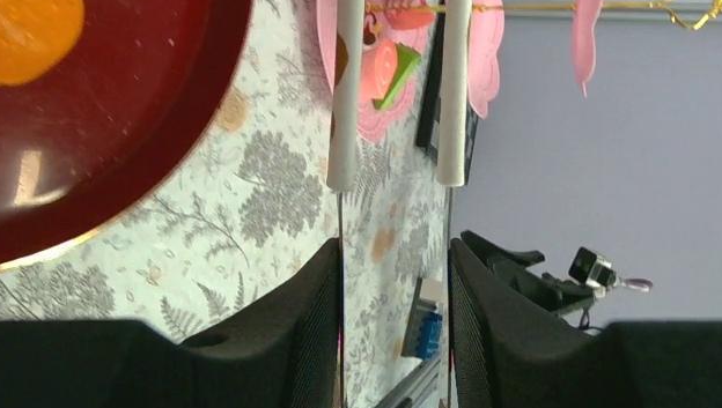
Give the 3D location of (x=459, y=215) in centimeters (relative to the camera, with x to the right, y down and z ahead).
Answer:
(20.7, 2.3, 102.3)

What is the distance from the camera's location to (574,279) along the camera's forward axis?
23.40 inches

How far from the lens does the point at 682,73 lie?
2.778 ft

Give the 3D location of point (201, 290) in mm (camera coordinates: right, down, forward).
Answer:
(-106, 58, 346)

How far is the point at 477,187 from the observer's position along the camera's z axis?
3.303ft

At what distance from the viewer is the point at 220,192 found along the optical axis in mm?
345

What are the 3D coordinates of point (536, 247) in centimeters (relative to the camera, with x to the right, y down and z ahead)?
(34.8, 8.7, 96.2)

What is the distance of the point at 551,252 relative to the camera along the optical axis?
94.9 cm

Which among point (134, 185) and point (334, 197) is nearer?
point (134, 185)

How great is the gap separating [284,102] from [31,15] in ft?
0.707

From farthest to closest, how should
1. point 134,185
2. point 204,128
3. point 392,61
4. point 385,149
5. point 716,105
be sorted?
point 716,105 → point 385,149 → point 392,61 → point 204,128 → point 134,185

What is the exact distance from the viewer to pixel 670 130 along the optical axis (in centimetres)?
85.8

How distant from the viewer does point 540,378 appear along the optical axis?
0.161 feet

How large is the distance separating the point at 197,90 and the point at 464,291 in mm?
236

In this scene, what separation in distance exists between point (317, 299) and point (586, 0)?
363 millimetres

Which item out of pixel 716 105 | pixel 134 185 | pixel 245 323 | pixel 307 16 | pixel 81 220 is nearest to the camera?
pixel 245 323

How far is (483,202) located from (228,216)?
73.0cm

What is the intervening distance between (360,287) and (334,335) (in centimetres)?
47.7

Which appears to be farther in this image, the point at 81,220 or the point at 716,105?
the point at 716,105

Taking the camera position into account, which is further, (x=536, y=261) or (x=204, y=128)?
(x=536, y=261)

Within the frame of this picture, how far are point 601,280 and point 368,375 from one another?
0.322 metres

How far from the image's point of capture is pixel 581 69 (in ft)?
1.274

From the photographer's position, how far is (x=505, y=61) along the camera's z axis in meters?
0.979
